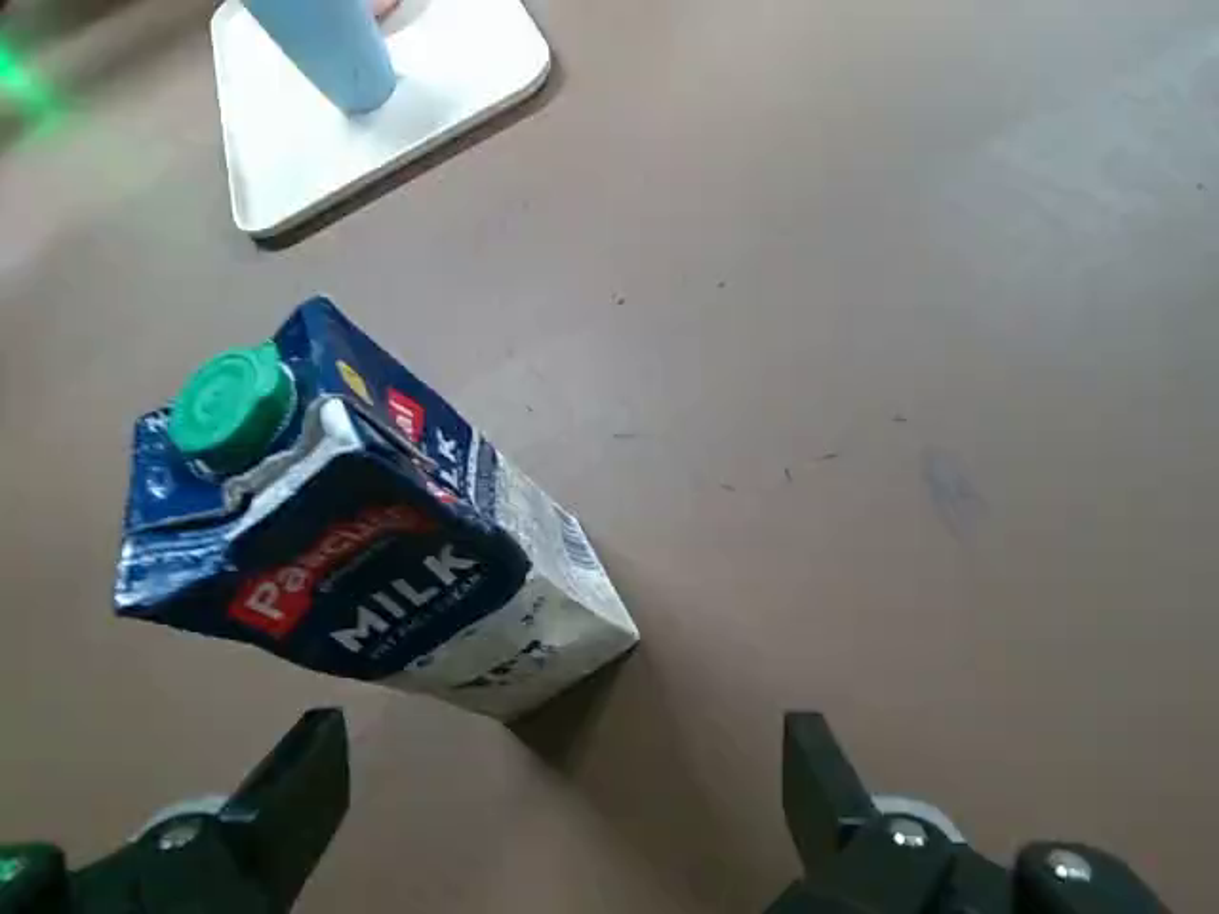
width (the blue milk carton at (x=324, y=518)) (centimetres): 9.2
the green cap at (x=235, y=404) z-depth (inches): 7.2
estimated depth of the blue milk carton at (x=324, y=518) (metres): 0.168
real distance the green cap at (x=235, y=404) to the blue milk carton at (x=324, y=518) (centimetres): 4.1
